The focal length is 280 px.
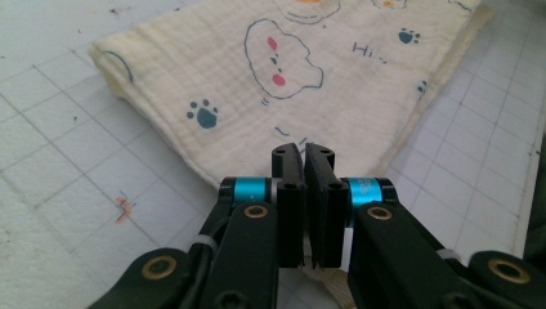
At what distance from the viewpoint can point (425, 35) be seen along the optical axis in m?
0.203

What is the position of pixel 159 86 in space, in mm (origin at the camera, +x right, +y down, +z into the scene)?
(-54, -32, 131)

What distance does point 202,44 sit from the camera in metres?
0.147

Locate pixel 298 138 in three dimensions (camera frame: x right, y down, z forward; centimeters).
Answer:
(1.1, -0.7, 12.8)

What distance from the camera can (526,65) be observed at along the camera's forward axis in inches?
8.72

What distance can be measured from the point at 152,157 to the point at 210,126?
30 millimetres

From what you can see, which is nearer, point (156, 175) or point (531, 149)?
point (156, 175)

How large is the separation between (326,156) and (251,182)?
0.026 metres

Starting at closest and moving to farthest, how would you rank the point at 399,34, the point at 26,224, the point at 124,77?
the point at 26,224, the point at 124,77, the point at 399,34

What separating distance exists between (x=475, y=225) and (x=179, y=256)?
141 millimetres

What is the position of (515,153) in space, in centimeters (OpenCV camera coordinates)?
(14.4, 0.0, 16.5)

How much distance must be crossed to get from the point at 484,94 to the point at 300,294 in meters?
0.187

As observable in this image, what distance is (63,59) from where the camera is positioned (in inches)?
5.92

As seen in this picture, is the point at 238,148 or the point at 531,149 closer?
the point at 238,148

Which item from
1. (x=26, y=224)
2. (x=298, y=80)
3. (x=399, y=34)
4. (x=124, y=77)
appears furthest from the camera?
(x=399, y=34)

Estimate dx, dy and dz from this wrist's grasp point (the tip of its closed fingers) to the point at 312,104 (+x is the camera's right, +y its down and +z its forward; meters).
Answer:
(0.011, -0.034, 0.038)

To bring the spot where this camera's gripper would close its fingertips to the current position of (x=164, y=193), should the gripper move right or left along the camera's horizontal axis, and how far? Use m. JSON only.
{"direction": "left", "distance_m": 0.056}

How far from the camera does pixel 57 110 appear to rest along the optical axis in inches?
5.22

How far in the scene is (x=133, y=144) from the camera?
129mm

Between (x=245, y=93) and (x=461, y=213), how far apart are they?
0.401ft

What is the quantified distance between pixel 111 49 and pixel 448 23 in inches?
9.20

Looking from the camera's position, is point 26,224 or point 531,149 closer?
point 26,224

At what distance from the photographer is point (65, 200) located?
111 millimetres

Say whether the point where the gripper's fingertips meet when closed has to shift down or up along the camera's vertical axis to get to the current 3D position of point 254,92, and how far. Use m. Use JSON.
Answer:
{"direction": "up", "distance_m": 0.040}

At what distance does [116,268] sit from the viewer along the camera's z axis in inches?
3.96

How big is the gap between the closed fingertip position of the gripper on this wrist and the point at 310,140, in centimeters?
2.2

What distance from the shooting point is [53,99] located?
5.34 inches
